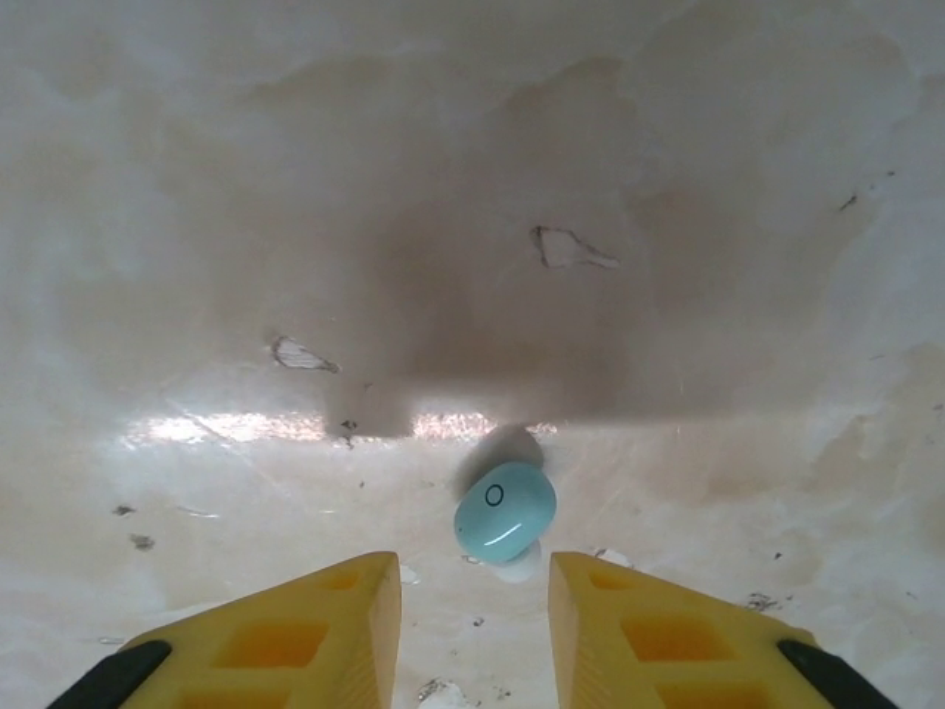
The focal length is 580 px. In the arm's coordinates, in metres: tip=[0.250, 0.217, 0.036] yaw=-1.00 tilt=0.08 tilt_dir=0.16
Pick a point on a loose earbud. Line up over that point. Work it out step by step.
Loose earbud: at (505, 513)
Spot straight below the gripper: (472, 501)
Offset right in the picture ≈ 0.007 m
Offset up in the picture ≈ -0.001 m
Picture right, in the arm's axes = (cos(yaw), sin(yaw)) = (cos(-1.00), sin(-1.00)) = (0.540, -0.841)
Picture up, in the arm's axes = (-sin(yaw), cos(yaw)) = (0.841, 0.540)
Move = offset right × picture right + offset up × picture up = 0.007 × (0.540, -0.841) + (-0.001) × (0.841, 0.540) = (0.003, -0.006) m
Goal = tip + move = (0.250, 0.217) + (0.003, -0.006) = (0.253, 0.211) m
Distance to move = √(0.003² + (-0.006)²) = 0.007 m
Lined up already (within 0.02 m)? 0.007 < 0.02, so yes
